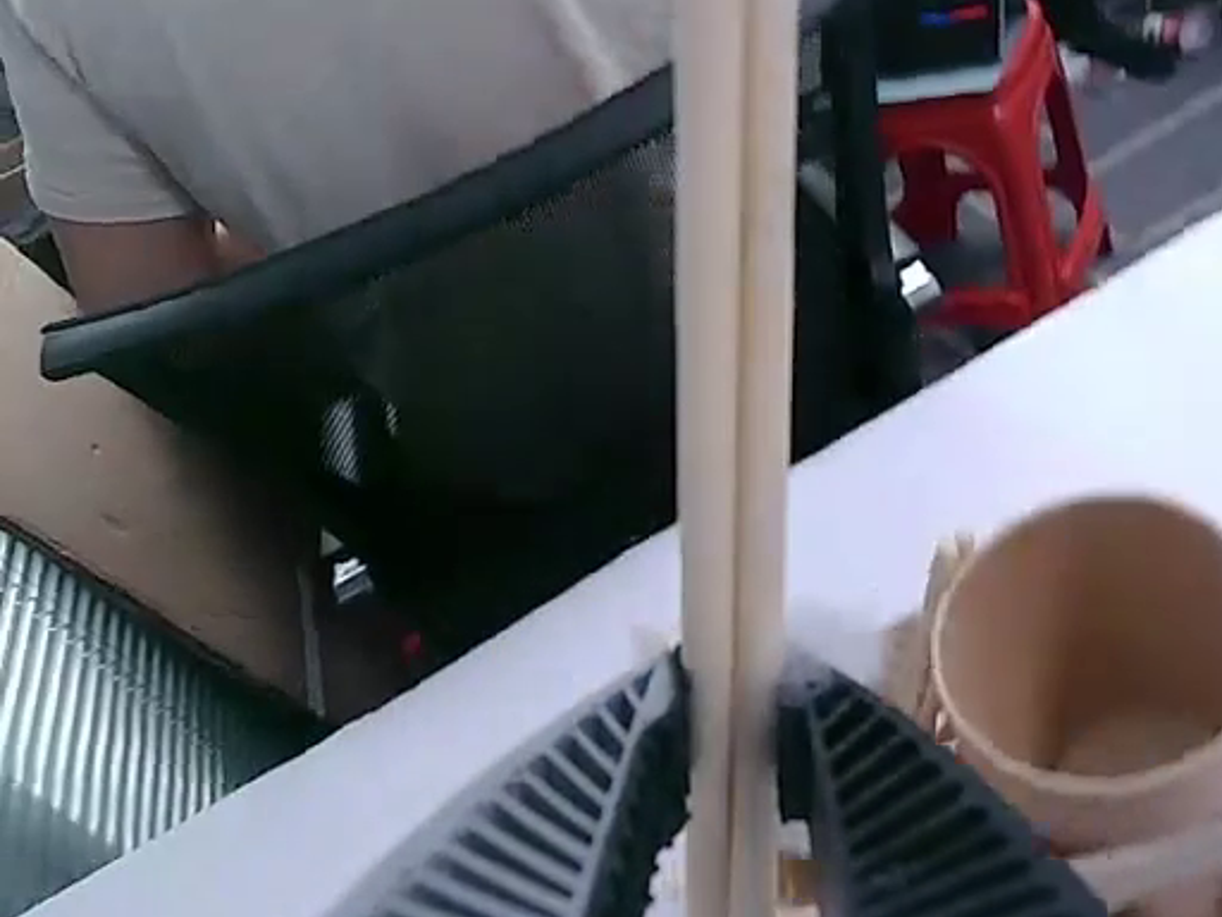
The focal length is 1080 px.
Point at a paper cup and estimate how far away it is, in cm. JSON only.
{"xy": [1111, 650], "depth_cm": 29.2}
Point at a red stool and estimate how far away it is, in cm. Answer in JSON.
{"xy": [989, 130], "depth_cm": 112.7}
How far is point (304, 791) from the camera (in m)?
0.460
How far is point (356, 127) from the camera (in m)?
0.563
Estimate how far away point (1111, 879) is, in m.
0.239
